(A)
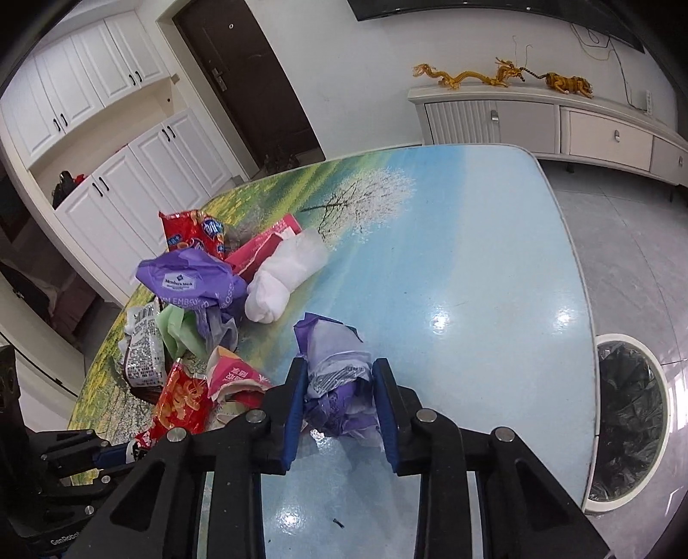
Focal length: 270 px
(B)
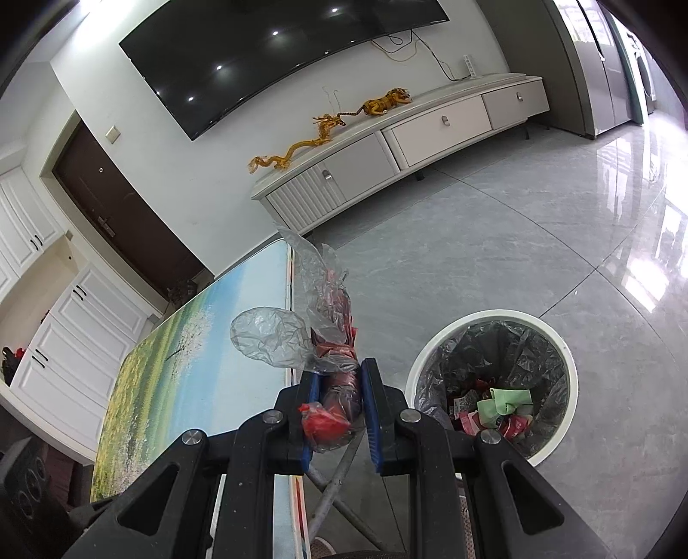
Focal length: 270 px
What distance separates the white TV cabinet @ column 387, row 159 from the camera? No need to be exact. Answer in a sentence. It's about 1053mm away.
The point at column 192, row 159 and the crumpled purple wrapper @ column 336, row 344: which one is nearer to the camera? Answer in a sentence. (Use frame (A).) The crumpled purple wrapper @ column 336, row 344 is nearer the lens.
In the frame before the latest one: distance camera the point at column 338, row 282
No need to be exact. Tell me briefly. Depth: 187mm.
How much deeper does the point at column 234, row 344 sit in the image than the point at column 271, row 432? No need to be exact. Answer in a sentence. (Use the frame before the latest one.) I'd say 100mm.
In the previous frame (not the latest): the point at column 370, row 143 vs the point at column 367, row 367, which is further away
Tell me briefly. Farther: the point at column 370, row 143
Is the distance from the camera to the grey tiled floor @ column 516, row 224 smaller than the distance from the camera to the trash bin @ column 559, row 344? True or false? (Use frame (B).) false
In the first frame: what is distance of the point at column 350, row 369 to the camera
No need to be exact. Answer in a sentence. I'd say 105mm.
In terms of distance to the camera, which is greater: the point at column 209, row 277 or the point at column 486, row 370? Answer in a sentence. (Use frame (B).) The point at column 209, row 277 is the more distant one.
